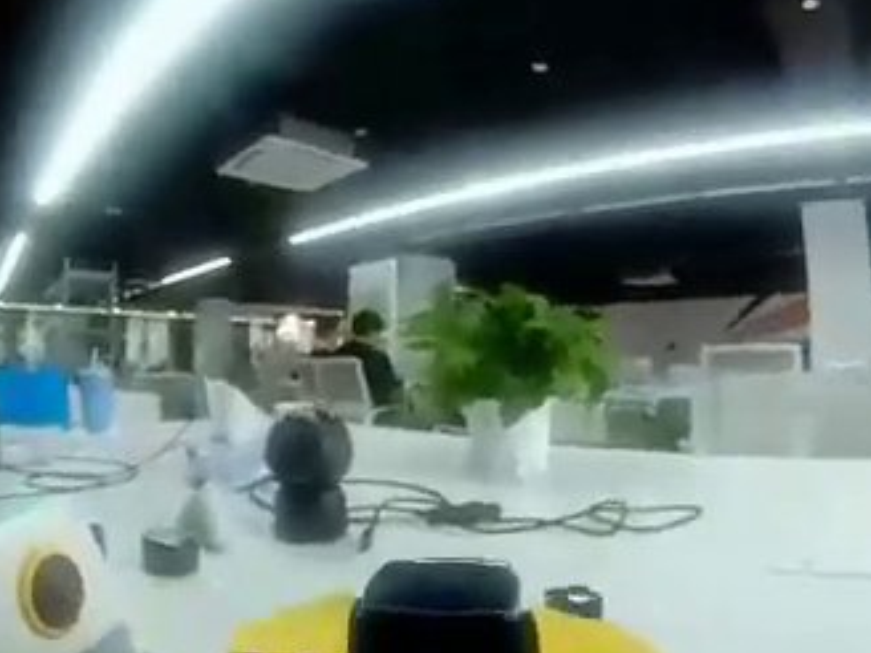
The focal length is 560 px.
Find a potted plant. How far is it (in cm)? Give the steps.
Pixel: (503, 349)
Edge pixels: (432, 401), (605, 349)
Span in the image = √((605 − 432)² + (401 − 349)²) = 181 px
Physical span ≈ 28.8 cm
Depth = focal length × physical span ÷ span in the image = 560 × 28.8 ÷ 181 = 89.1 cm
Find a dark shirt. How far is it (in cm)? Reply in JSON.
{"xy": [373, 375], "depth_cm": 361.8}
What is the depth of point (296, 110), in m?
3.240
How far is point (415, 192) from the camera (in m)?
4.526
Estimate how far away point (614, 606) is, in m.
0.387
